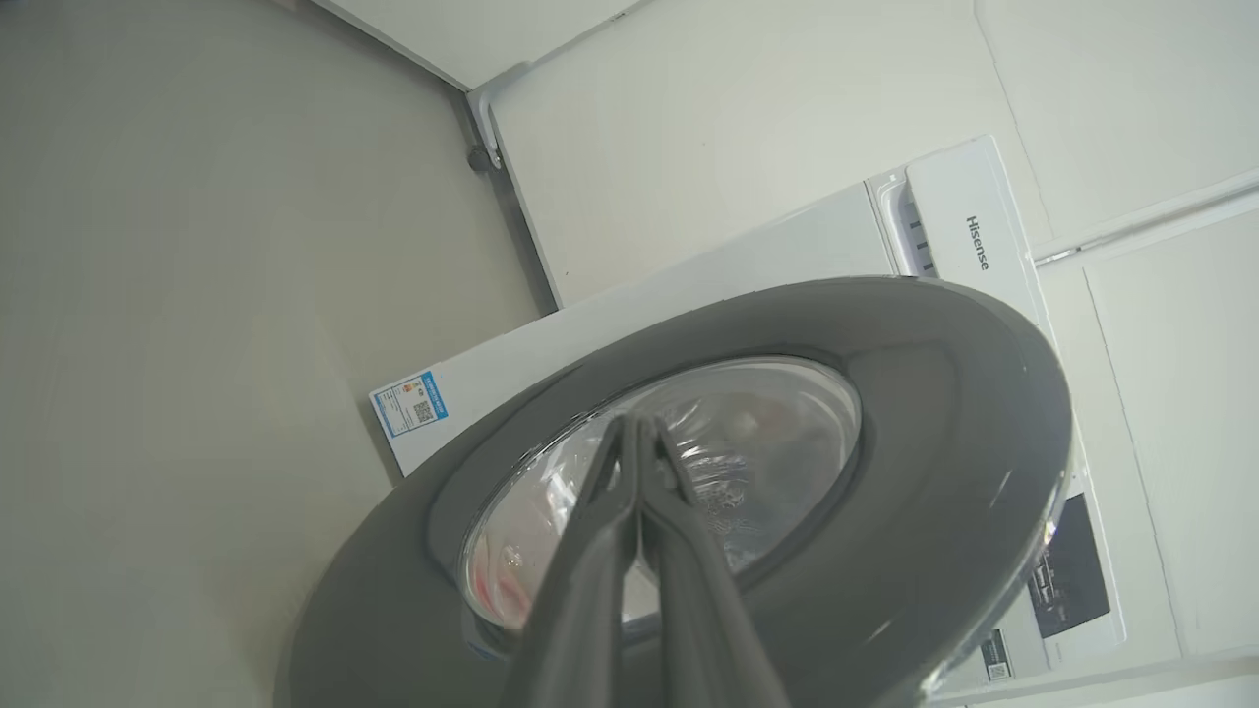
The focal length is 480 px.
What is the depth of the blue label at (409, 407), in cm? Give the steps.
Real size ≈ 6.4 cm
Edges: (400, 382), (417, 427)
Size in the image = sqrt((417 - 400)^2 + (427 - 382)^2) = 48 px
Distance from the camera = focal length * real size / size in the image = 480 * 6.4 / 48 = 64.0 cm
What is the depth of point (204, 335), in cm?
46.0
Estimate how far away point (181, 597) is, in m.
0.405
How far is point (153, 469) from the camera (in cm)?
40.1
